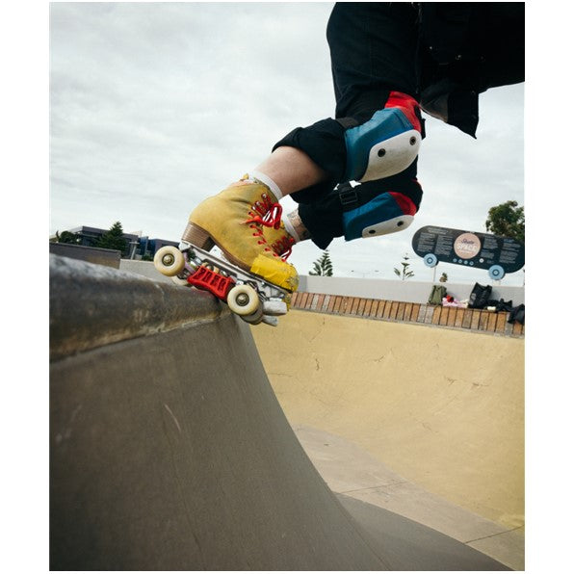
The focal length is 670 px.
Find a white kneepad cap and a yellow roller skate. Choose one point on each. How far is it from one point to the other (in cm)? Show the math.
White kneepad cap: at (392, 155), depth: about 127.5 cm
Yellow roller skate: at (239, 248), depth: about 119.1 cm
Offset across the image: about 33.9 cm
Depth offset = 127.5 - 119.1 = 8.4 cm
Total distance = sqrt(offset across the image^2 + depth offset^2) = sqrt(33.9^2 + 8.4^2) = 34.9 cm
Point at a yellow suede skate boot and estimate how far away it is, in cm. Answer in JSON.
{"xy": [242, 230], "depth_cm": 119.1}
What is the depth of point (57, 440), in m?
0.61
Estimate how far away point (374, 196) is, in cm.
140.5
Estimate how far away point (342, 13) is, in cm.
133.3
